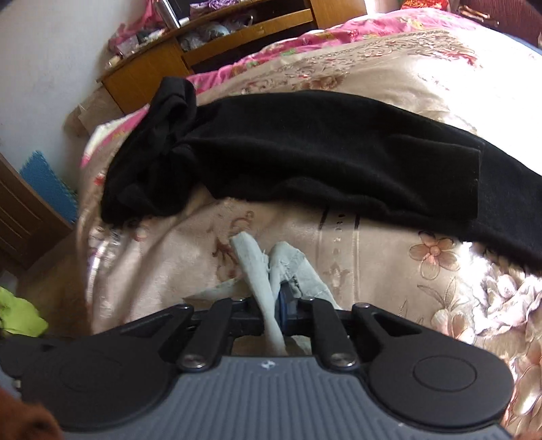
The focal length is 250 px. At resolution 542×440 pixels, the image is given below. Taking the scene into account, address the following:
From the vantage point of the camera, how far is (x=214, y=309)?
0.090 m

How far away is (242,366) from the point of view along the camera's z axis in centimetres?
5.4

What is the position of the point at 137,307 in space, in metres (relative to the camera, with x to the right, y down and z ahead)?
(-0.128, 0.077, 0.216)

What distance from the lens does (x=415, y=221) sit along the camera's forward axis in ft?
0.574

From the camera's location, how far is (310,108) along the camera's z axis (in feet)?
0.839

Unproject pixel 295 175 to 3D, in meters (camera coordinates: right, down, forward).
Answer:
(0.025, -0.049, 0.229)

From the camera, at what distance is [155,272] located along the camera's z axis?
0.238m

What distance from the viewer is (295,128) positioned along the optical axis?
0.829 feet

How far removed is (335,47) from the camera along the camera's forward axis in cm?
47.7

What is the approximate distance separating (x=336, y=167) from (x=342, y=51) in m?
0.437

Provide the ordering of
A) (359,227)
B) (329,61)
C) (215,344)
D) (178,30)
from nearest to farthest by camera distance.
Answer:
(215,344) < (359,227) < (329,61) < (178,30)

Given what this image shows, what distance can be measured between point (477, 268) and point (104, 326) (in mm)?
353

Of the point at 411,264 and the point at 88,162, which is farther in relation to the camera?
the point at 88,162

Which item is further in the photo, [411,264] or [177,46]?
[177,46]

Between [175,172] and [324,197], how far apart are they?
0.183m

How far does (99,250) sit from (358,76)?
450 millimetres

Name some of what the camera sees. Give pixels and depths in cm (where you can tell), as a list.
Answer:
- wooden cabinet (162,64): 82.6 cm
- blue mat (47,183)
- pants (252,267)

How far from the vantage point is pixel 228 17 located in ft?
2.711
